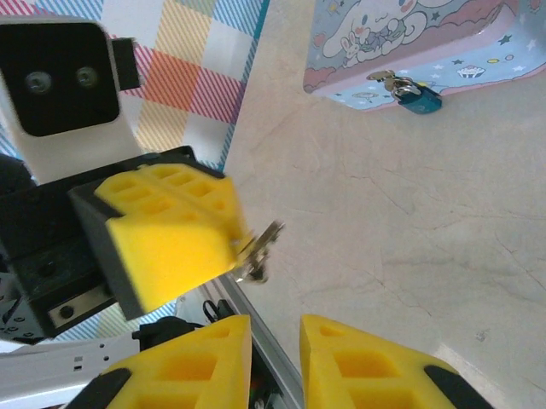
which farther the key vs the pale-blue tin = The pale-blue tin
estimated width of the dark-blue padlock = 2 cm
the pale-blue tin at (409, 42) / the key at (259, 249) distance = 19 cm
